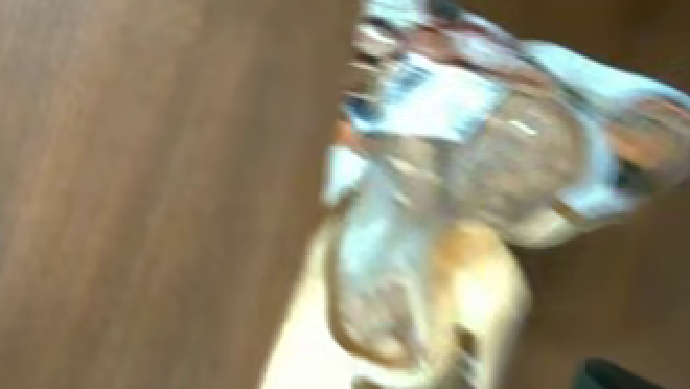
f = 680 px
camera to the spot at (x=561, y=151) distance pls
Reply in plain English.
Its depth is about 262 mm.
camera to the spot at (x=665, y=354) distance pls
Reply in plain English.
Its depth is about 361 mm.
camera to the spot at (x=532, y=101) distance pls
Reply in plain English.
Its depth is about 267 mm.
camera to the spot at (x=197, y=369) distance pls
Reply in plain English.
Its depth is about 307 mm.
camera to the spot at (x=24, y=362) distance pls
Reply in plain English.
Its depth is about 288 mm.
